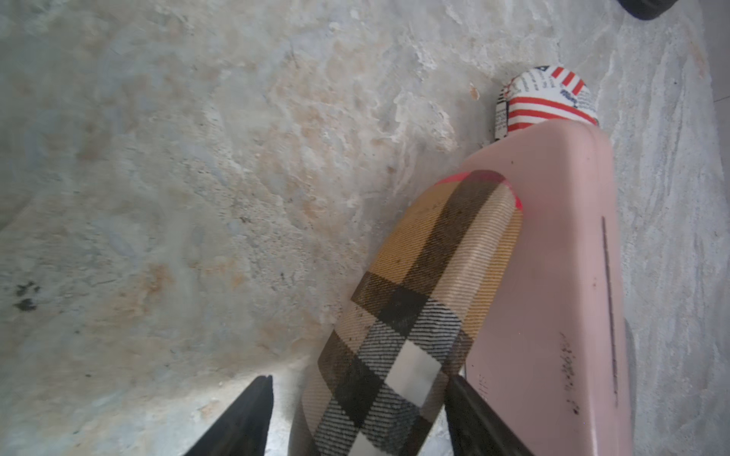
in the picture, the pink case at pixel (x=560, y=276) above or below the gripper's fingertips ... above
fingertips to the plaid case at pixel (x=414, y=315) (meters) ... right 0.021, then up 0.024, then forward 0.008
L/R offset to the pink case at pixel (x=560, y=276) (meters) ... right 0.087
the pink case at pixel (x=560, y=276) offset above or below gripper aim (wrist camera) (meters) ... up 0.026
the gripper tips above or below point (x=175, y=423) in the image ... above
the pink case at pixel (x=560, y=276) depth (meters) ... 0.108
